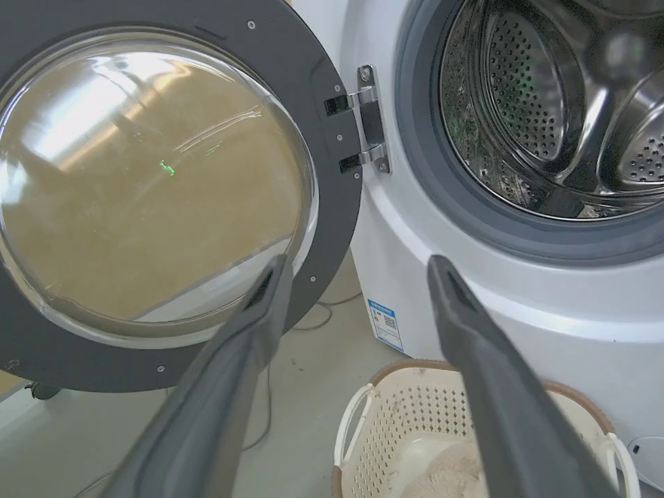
1. I want to know how far the spot at pixel 398,173 is from the spot at pixel 451,130. (in millimeters)
97 mm
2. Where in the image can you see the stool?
not in the image
3. Of the spot at pixel 373,426 and the small blue label, which lies nearer to the camera?
the spot at pixel 373,426
4. Find a metal hinge and give the pixel.
366,117
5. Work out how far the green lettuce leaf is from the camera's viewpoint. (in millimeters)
green lettuce leaf not visible
6. the spot at pixel 28,68 further than 100 mm from cam
True or false?
true
